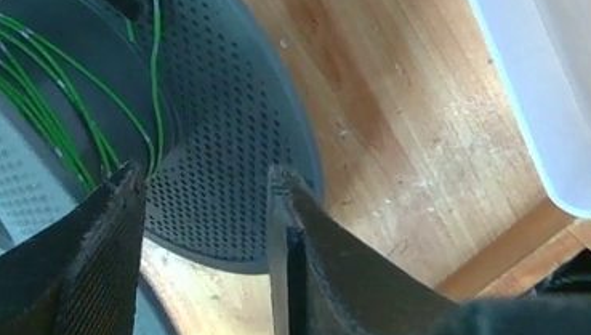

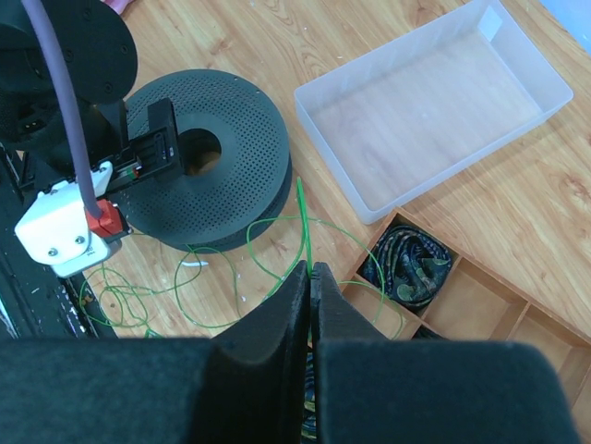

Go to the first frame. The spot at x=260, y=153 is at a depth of twenty centimetres.
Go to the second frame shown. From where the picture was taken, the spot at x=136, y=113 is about forty-five centimetres away.
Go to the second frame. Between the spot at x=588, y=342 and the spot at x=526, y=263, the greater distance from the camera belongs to the spot at x=526, y=263.
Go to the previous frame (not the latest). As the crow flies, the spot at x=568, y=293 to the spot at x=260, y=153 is nine centimetres.
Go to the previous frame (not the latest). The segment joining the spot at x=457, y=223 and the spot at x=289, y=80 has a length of ten centimetres.
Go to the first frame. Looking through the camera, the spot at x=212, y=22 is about eighteen centimetres away.
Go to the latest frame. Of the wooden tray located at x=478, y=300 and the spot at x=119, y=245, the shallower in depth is the spot at x=119, y=245.
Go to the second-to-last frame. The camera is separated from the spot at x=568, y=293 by twenty centimetres.
